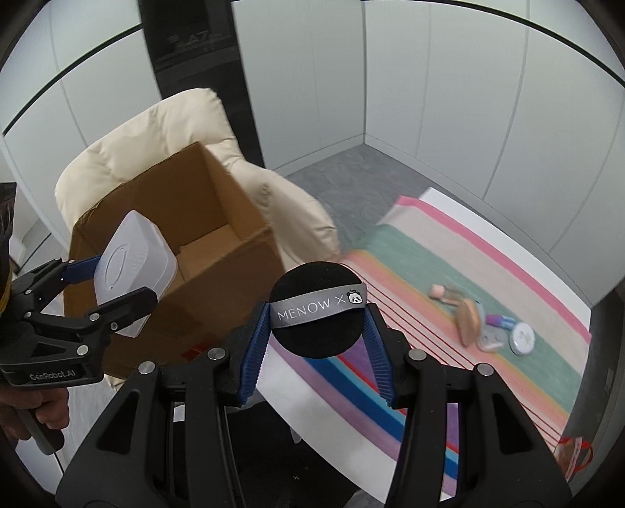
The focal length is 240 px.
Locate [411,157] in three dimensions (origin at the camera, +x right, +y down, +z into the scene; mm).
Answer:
(585, -529, 1285)

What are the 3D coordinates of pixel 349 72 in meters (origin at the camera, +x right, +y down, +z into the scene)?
(0.205, -0.990, 1.105)

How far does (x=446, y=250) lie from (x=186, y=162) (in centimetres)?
50.2

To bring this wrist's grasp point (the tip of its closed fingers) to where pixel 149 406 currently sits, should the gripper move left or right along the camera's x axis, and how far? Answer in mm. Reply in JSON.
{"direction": "left", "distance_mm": 48}

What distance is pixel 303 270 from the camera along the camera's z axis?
0.13m

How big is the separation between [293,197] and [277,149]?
0.92 m

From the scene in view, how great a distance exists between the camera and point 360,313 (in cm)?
11.5

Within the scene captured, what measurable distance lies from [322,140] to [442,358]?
4.367 feet

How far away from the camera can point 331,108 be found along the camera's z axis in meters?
1.22

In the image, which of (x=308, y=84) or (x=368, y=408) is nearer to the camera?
(x=368, y=408)

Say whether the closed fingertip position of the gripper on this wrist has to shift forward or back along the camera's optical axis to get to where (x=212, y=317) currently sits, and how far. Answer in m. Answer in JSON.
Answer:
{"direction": "forward", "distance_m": 0.133}

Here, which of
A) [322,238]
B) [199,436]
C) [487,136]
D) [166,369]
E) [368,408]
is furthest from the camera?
[487,136]

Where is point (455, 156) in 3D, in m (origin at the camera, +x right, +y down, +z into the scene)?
(0.728, -0.461, 1.020)

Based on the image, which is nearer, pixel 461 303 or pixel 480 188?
pixel 461 303

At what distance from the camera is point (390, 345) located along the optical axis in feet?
0.27

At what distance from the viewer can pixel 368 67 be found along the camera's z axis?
1108 millimetres

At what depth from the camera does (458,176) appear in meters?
1.07

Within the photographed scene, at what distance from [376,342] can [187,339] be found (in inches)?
10.18

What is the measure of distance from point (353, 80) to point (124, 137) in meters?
1.24

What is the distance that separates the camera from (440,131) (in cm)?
100.8

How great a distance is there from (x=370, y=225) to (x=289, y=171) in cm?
59.7

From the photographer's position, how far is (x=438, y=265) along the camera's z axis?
380 mm

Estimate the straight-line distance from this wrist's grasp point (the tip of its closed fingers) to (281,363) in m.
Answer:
0.22

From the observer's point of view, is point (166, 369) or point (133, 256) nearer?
point (166, 369)

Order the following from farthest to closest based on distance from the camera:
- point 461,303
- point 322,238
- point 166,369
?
point 322,238, point 461,303, point 166,369

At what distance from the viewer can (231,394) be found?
61mm

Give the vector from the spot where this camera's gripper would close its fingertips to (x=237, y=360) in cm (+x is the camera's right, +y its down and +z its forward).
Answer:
(-2.7, 0.3, -5.6)
